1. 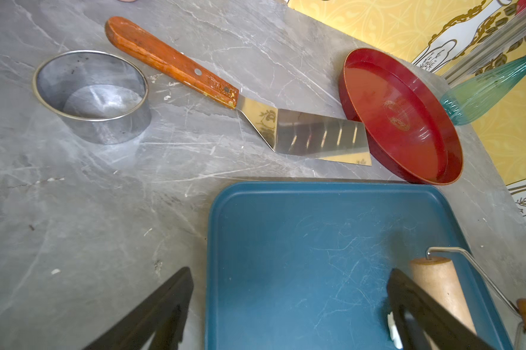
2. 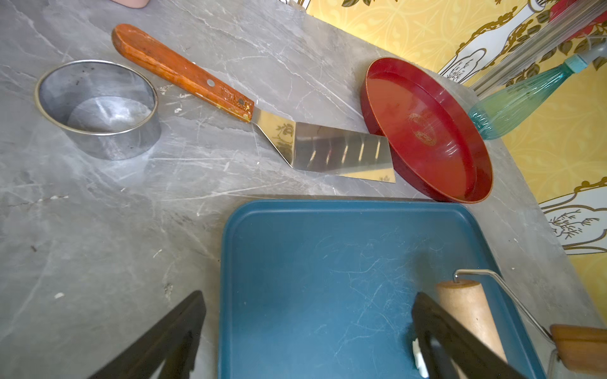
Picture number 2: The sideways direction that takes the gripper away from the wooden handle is right.
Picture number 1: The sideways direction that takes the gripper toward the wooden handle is left.
